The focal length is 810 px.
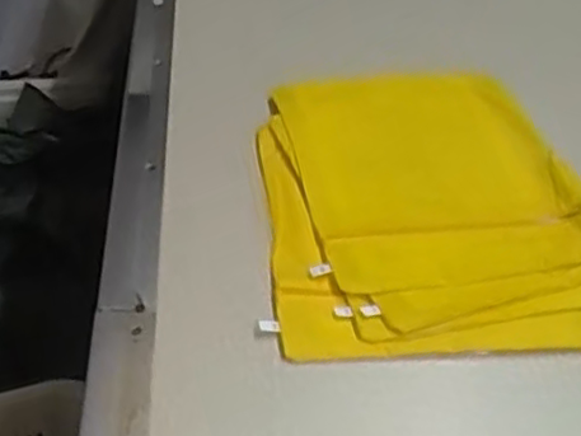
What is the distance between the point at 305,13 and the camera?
1.109 meters

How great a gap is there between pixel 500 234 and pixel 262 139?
244 millimetres

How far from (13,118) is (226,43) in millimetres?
675

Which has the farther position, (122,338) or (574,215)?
(574,215)

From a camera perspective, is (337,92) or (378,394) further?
(337,92)

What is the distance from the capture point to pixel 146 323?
643 mm

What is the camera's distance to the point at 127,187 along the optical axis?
774 millimetres

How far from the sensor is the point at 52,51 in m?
2.199

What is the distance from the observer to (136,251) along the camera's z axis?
70.1cm

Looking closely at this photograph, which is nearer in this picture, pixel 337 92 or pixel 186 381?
pixel 186 381

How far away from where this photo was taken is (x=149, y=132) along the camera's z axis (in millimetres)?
817

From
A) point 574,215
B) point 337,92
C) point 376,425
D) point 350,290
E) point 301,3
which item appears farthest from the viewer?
point 301,3

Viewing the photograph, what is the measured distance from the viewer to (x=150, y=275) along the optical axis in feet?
2.208

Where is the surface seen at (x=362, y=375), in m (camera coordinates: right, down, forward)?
(0.056, 0.122, 0.627)

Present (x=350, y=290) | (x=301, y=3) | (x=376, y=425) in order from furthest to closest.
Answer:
(x=301, y=3) → (x=350, y=290) → (x=376, y=425)

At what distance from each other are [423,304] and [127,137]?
35.8cm

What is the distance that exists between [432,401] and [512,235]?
19.6 centimetres

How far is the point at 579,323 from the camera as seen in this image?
68.1cm

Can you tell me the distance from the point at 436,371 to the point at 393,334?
43 millimetres

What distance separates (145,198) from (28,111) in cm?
86.1

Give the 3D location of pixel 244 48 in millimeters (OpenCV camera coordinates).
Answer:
(-59, -219, 1042)

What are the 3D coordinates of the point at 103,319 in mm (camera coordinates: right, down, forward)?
(-151, 82, 644)

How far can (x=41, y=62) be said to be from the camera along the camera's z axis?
2236 millimetres
